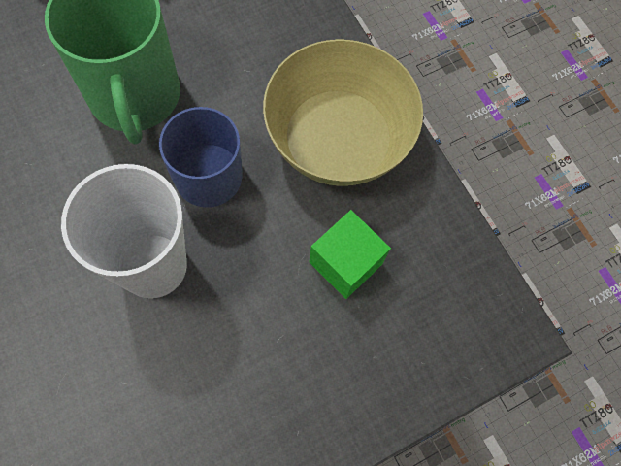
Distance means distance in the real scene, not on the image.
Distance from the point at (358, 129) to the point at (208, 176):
160 mm
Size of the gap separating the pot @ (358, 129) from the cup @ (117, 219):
99 mm
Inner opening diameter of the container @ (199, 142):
59 mm
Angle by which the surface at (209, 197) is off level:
88 degrees
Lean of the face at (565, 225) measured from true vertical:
90 degrees
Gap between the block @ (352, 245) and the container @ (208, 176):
87 mm
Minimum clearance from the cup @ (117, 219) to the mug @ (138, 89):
56 mm
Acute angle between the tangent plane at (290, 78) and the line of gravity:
19 degrees
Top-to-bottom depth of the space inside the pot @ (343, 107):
51 mm
